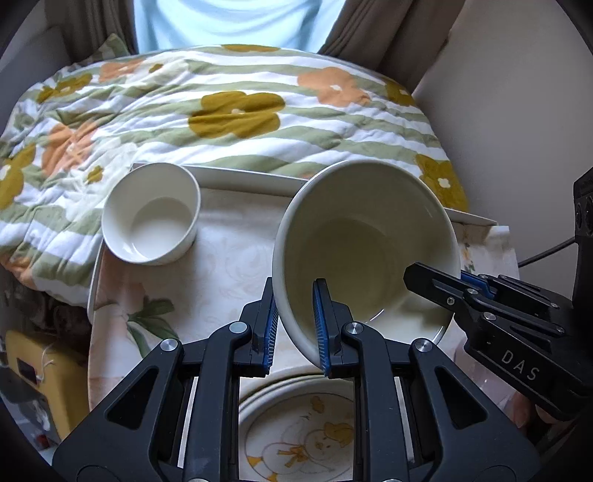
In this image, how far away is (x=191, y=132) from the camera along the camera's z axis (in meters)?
0.596

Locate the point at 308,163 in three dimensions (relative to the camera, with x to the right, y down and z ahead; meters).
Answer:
(0.034, -0.188, 0.638)

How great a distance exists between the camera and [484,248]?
1.289ft

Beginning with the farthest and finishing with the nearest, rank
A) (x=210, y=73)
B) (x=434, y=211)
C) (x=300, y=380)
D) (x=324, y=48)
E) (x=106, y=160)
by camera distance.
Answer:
(x=324, y=48)
(x=210, y=73)
(x=106, y=160)
(x=300, y=380)
(x=434, y=211)

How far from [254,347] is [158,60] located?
119.7 cm

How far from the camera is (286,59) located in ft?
2.808

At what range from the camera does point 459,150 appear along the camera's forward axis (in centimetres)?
77.1

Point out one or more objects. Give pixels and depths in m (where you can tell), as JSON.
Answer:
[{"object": "duck-print plate", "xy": [300, 437]}, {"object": "yellow box", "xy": [33, 375]}, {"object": "large cream bowl", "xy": [365, 244], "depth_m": 0.169}, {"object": "flowered quilt", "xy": [237, 111], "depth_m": 0.669}, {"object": "small white bowl", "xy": [152, 215], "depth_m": 0.258}]

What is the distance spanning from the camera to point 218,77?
0.737 metres

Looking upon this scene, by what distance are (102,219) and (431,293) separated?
1.042 feet

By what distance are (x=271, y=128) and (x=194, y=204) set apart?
1.628ft

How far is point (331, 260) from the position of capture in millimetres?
163

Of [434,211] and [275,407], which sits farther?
[275,407]

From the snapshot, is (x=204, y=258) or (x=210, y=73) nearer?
(x=204, y=258)

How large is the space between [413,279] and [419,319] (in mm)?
32

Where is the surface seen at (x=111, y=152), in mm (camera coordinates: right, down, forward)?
(-591, -243, 515)

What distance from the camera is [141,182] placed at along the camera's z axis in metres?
0.236

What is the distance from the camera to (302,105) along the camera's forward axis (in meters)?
0.755
